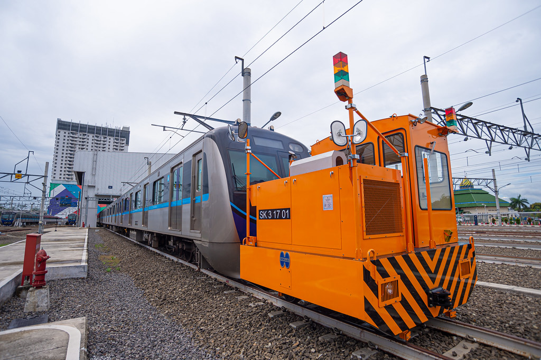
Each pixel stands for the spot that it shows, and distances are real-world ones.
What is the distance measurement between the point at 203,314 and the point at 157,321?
2.14 ft

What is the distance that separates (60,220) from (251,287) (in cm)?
7629

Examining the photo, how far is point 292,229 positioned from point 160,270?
5.19 m

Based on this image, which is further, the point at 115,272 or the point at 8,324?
the point at 115,272

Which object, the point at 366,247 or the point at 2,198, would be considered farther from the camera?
the point at 2,198

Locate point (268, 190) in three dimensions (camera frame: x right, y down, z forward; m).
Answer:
(-0.04, 0.17, 4.51)

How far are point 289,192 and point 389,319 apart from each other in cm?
188

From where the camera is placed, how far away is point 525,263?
7.81 meters

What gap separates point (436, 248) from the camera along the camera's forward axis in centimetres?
356

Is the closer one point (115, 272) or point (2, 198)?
point (115, 272)

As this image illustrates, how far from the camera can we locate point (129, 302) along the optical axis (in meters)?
5.07

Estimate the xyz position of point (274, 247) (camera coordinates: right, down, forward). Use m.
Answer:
(0.07, 0.99, 4.23)

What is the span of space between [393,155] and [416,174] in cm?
39

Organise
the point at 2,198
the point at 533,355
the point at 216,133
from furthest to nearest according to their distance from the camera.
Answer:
the point at 2,198
the point at 216,133
the point at 533,355

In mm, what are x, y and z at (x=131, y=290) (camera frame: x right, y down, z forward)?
(-2824, 2235, 5879)

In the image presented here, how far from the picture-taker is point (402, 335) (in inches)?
119

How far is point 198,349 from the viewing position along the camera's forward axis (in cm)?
332

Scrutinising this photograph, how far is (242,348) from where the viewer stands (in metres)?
3.30

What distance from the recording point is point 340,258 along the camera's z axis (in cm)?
299

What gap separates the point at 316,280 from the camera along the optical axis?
3289mm

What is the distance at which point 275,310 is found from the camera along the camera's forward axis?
4277 mm

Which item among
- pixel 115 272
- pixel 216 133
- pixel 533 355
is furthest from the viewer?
pixel 115 272

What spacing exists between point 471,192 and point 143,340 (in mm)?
61970
